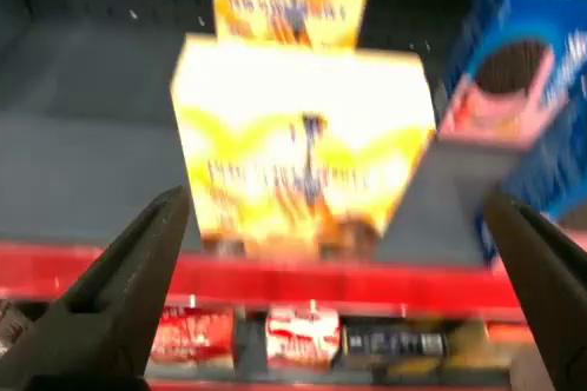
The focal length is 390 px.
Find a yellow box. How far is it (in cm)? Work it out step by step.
Location: (309, 21)
Edge pixels: (216, 22), (361, 22)
Size in pixels = 361 - 216 = 145 px
True size: about 10.7 cm
Depth = focal length * true size / size in pixels = 390 * 10.7 / 145 = 28.8 cm
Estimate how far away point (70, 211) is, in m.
0.296
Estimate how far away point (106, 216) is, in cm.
29.7
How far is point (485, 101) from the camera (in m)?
0.302
